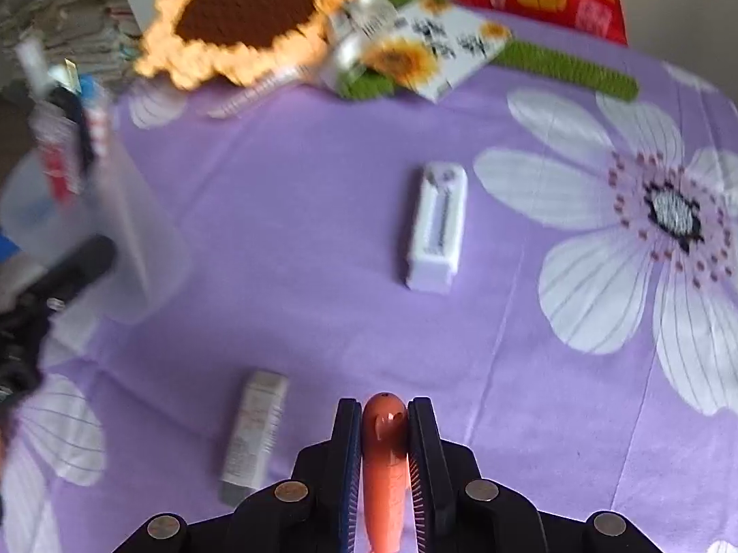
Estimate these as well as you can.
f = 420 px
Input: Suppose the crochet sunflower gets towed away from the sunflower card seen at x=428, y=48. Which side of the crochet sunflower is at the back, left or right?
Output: right
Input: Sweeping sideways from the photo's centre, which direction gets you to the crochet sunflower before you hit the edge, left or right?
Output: left
